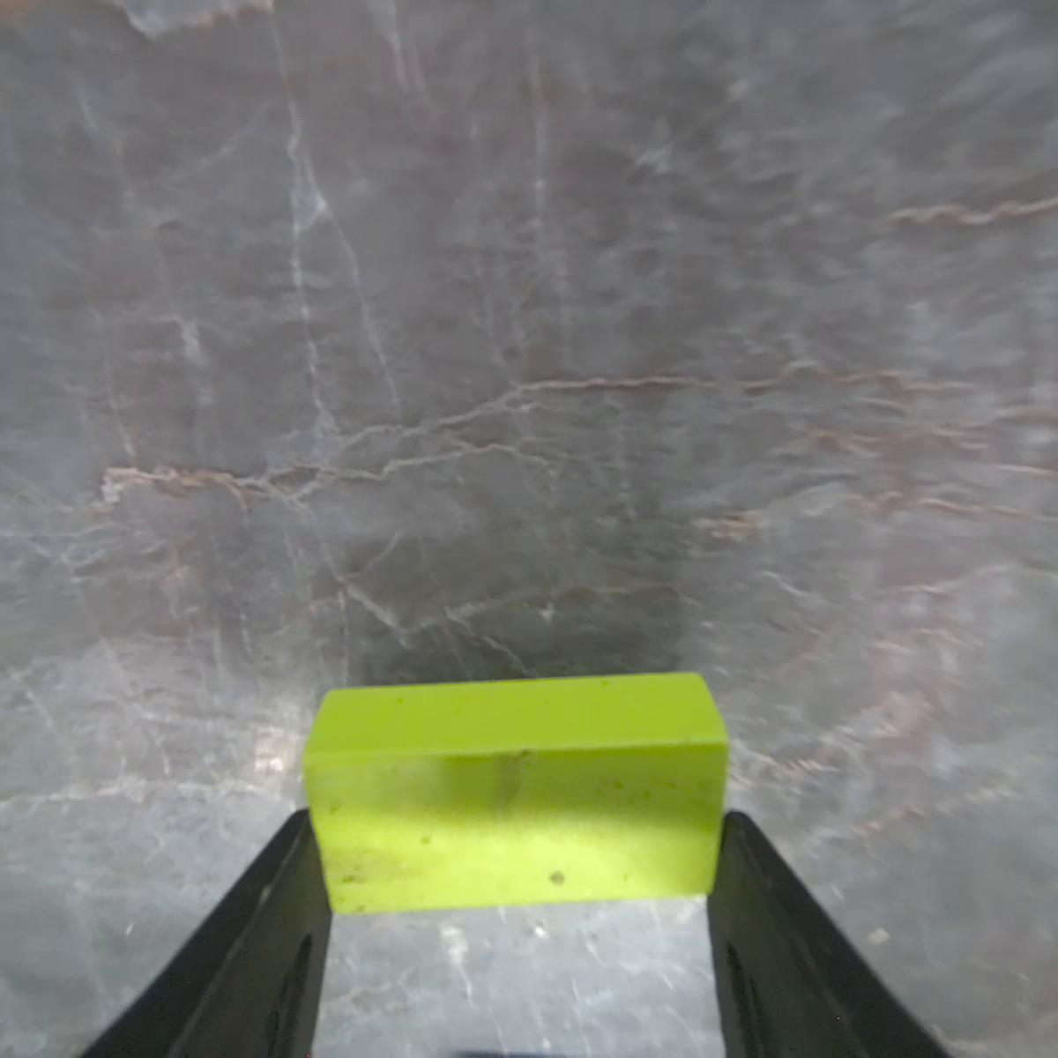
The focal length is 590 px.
**Question:** how long the small yellow block is? (Unit: cm)
**Answer:** 6.2 cm

**Question:** Need depth of the small yellow block from the camera. (Unit: cm)
**Answer:** 8.8 cm

